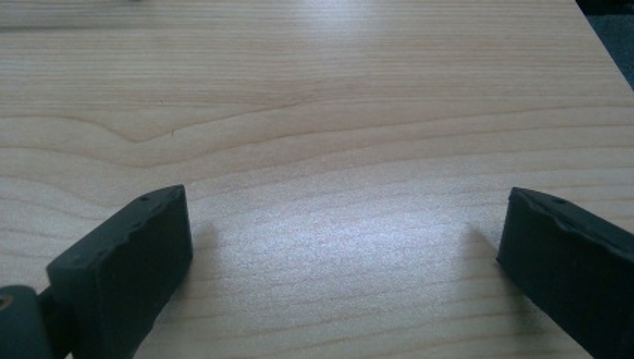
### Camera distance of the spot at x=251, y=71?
16 cm.

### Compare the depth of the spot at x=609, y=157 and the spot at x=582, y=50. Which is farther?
The spot at x=582, y=50.

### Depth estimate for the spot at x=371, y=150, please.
14 cm.

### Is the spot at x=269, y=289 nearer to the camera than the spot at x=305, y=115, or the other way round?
The spot at x=269, y=289.

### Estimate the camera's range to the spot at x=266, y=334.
11 cm.

